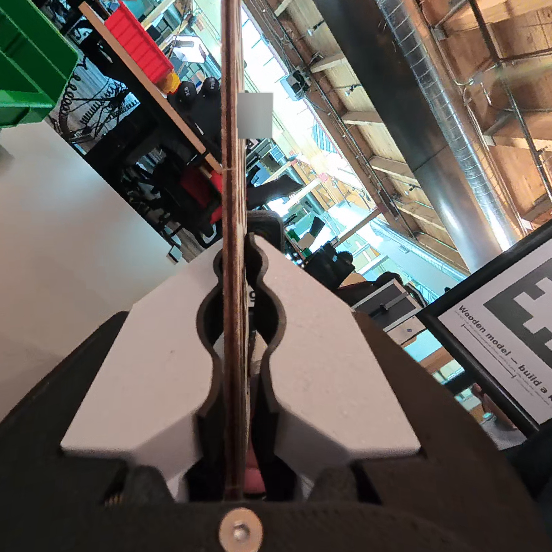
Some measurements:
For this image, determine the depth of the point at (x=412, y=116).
approximately 421.0 cm
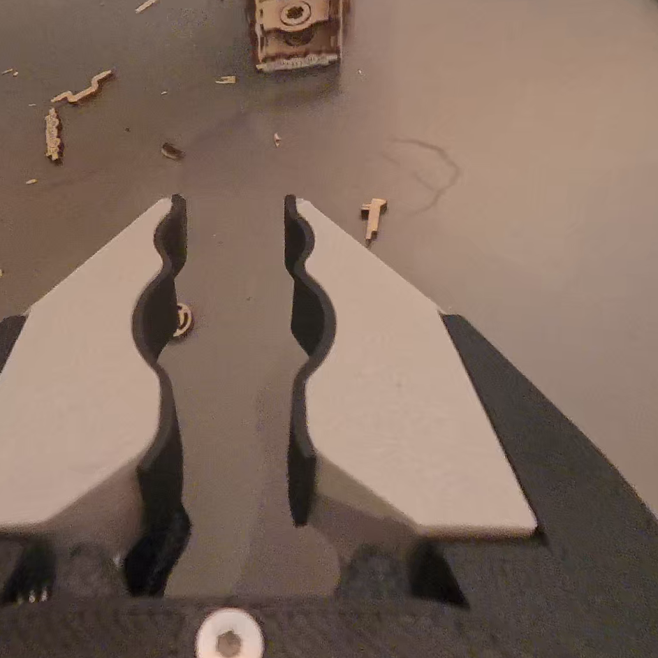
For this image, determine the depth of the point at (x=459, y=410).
approximately 8.3 cm
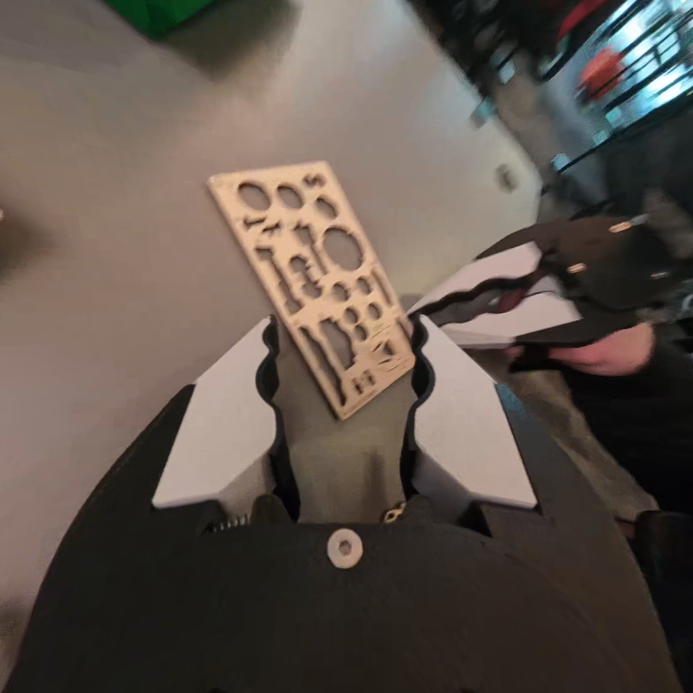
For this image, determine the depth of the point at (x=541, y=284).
approximately 21.2 cm
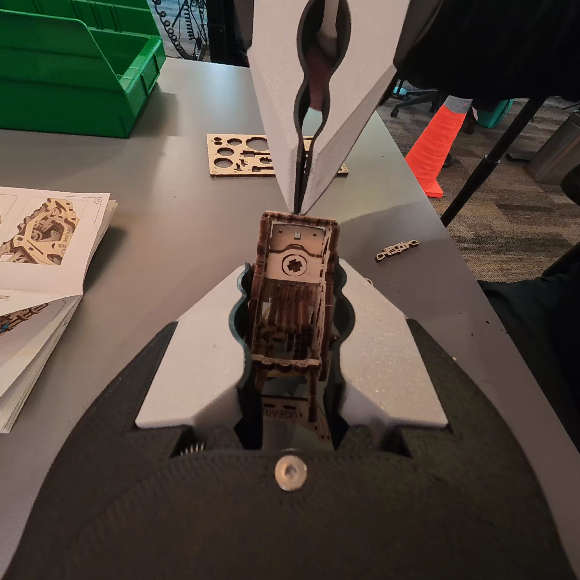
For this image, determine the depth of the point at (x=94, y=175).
approximately 26.9 cm
